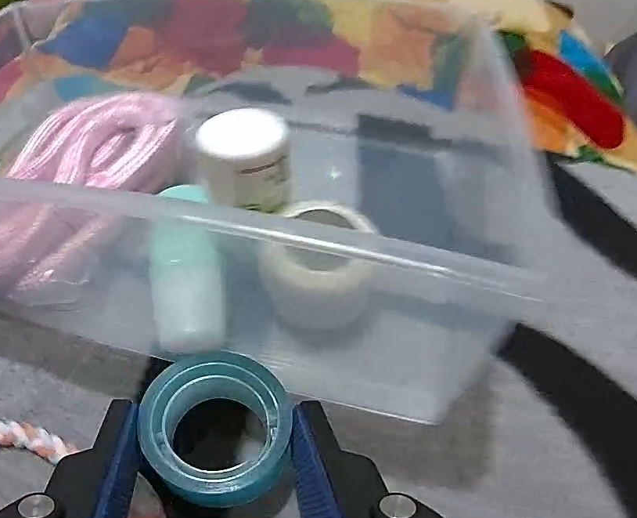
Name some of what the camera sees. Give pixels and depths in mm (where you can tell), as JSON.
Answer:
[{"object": "teal tape roll", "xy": [216, 443], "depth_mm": 132}, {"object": "grey blanket", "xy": [572, 481], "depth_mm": 125}, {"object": "clear plastic bin", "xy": [376, 255]}, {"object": "pale tape roll", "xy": [314, 266], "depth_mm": 97}, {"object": "mint bottle", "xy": [185, 285], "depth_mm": 112}, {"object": "white jar", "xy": [244, 157], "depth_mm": 143}]

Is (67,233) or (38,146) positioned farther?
(38,146)

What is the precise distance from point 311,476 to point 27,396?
104 millimetres

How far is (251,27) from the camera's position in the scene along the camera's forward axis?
21.0 centimetres

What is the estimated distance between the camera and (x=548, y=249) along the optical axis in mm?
92

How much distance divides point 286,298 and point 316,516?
0.047 m

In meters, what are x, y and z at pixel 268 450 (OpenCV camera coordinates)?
(-0.011, 0.047, 0.113)

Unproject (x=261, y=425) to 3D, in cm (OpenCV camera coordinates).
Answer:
(-1.6, 4.9, 13.7)

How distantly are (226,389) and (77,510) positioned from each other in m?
0.061

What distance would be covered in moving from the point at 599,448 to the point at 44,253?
181 millimetres

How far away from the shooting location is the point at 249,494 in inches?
4.29

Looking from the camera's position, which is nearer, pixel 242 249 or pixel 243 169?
pixel 242 249

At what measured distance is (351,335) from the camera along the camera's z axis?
4.46 inches

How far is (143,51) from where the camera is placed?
226 mm

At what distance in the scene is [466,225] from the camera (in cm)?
17.9

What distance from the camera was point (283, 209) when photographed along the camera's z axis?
0.534 ft

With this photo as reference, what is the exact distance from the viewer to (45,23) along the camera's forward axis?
21.5 centimetres

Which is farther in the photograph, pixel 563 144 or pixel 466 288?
pixel 563 144
